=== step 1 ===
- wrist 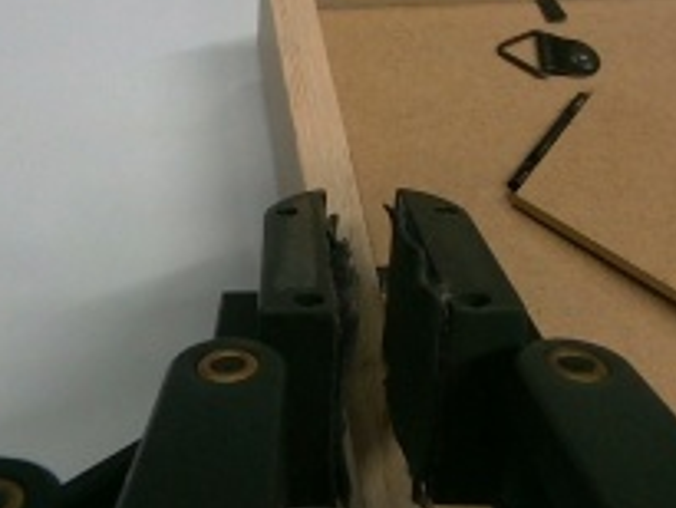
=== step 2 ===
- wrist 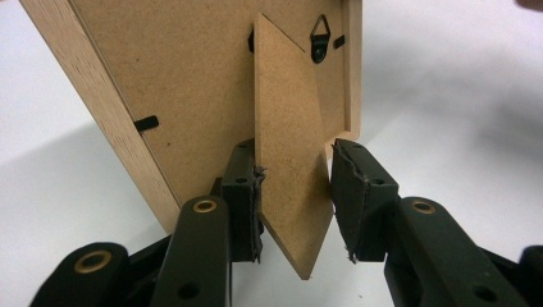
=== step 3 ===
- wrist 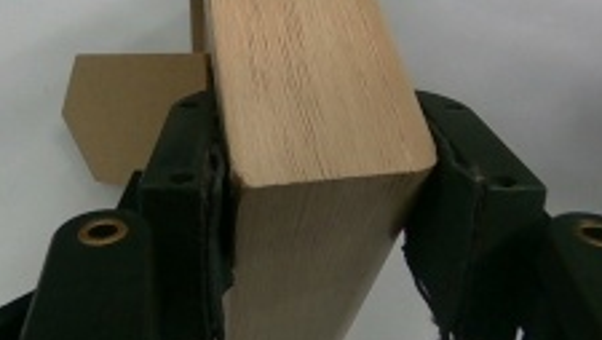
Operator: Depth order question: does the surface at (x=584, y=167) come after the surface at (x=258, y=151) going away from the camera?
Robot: yes
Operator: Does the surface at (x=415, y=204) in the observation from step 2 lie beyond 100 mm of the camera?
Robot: no
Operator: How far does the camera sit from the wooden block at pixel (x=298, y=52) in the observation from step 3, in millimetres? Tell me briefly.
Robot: Approximately 76 mm.
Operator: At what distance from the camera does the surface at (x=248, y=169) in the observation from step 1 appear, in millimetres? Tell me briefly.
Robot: Approximately 150 mm.
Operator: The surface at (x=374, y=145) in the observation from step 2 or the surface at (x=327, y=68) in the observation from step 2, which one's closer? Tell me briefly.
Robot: That's the surface at (x=327, y=68) in the observation from step 2.
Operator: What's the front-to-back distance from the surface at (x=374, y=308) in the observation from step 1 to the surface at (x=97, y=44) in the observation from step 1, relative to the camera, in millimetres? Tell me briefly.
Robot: It's 56 mm deeper.
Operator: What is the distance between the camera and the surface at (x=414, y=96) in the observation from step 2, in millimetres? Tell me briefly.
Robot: Approximately 210 mm.
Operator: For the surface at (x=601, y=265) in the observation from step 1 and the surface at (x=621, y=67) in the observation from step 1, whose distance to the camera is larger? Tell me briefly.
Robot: The surface at (x=621, y=67) in the observation from step 1 is further away.
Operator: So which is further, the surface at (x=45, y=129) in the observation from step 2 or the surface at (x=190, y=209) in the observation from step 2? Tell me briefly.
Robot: That would be the surface at (x=45, y=129) in the observation from step 2.
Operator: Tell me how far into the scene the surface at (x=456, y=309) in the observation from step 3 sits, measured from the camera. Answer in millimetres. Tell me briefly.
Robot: I'd say 71 mm.
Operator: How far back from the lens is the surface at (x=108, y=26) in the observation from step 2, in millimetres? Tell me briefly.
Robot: Maybe 81 mm.
